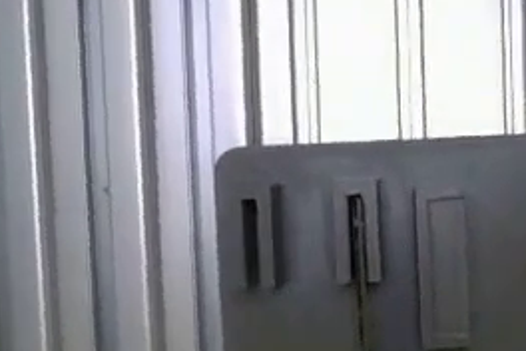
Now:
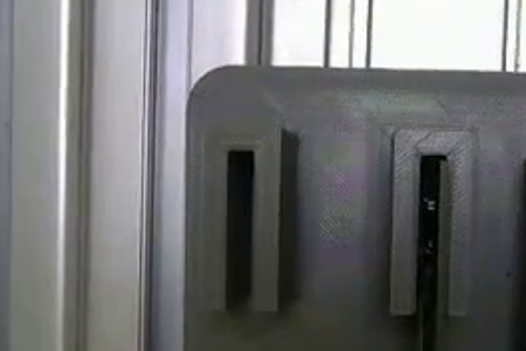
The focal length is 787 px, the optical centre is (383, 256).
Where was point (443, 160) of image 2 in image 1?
[358, 197]
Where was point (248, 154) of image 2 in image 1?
[252, 201]
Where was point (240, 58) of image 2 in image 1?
[243, 142]
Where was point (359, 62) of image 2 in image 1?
[314, 138]
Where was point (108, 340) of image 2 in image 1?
[177, 314]
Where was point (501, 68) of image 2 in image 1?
[397, 136]
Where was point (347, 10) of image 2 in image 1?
[304, 108]
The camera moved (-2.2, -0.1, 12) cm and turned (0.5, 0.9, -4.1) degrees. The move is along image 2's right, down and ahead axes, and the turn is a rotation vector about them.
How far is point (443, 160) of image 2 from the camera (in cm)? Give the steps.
Same point in image 1: (358, 197)
Lens distortion: small
With the camera's turn undone = (358, 197) rotated by (-0.5, -0.9, 4.1) degrees = (350, 202)
Shift in x = 350 - 443 = -93 px
Pixels from centre = 350 - 383 = -33 px
Depth = (focal length * move right - pixels from centre * move ahead) / shift = (787 * (-2.2) - (-33) * 12) / (-93) = (-1731.4 - (-396)) / (-93) = -1335.4 / (-93) = 14.4 cm
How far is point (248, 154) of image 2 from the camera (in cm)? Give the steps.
Same point in image 1: (252, 201)
Lens distortion: small
With the camera's turn undone = (252, 201) rotated by (-0.5, -0.9, 4.1) degrees = (243, 198)
Shift in y = 198 - 154 = 44 px
Pixels from centre = 198 - 256 = -58 px
Depth = (focal length * move down - pixels from centre * move ahead) / shift = (787 * (-0.1) - (-58) * 12) / 44 = (-78.7 - (-696)) / 44 = 617.3 / 44 = 14.0 cm
